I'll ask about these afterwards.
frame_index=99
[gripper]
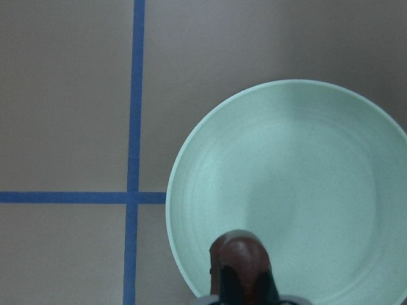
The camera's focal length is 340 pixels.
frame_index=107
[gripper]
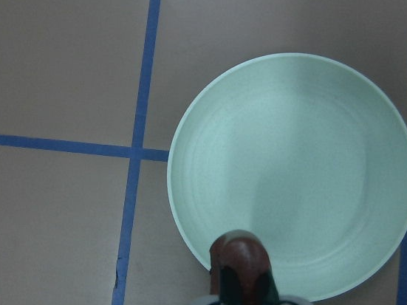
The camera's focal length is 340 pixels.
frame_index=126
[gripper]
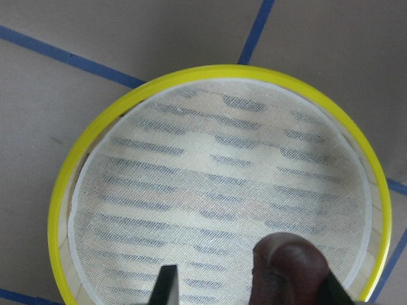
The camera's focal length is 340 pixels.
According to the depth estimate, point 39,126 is 31 centimetres from the camera.
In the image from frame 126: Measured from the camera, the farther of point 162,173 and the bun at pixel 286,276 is point 162,173.
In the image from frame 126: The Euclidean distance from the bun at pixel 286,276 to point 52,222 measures 15 centimetres.
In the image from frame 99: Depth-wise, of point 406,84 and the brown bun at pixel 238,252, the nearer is the brown bun at pixel 238,252.
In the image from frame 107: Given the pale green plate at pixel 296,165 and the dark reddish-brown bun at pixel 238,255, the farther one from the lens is the pale green plate.
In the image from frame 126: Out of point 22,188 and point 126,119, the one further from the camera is point 22,188.
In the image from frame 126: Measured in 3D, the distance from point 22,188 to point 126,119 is 16 centimetres.
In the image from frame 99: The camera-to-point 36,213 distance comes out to 29 centimetres.
